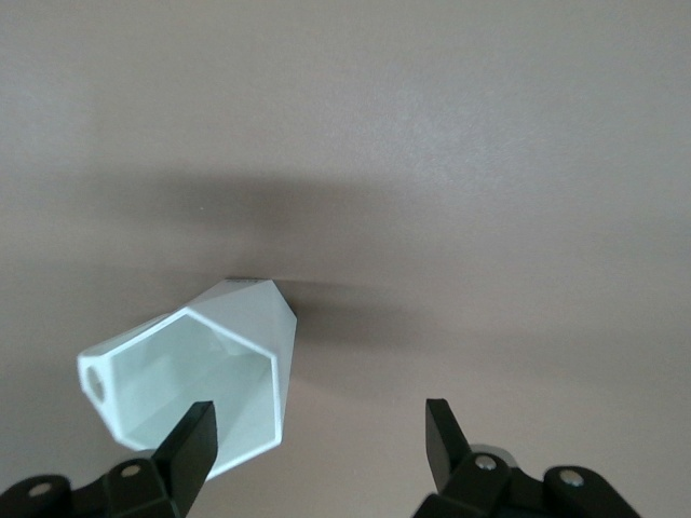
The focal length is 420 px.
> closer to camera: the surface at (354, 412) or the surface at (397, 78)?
The surface at (397, 78) is closer to the camera.
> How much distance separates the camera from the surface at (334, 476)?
0.311 m.
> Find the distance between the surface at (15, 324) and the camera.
The depth is 0.291 m.
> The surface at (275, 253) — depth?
Roughly 0.274 m.
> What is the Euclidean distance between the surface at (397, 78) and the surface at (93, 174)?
Close to 0.201 m.
